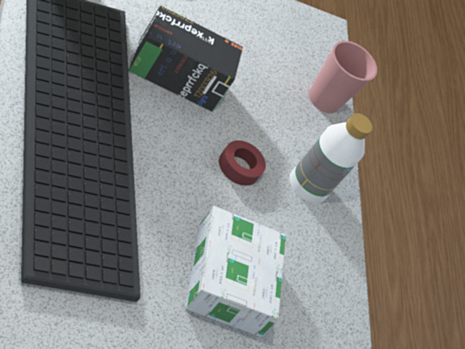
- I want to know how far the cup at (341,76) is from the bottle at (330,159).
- Best guess: 0.16m.
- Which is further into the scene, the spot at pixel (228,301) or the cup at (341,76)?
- The cup at (341,76) is further.
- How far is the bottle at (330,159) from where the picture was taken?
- Roughly 1.41m from the viewpoint.
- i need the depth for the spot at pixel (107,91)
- Maybe 1.40m.
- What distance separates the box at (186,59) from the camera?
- I'd estimate 1.43m.
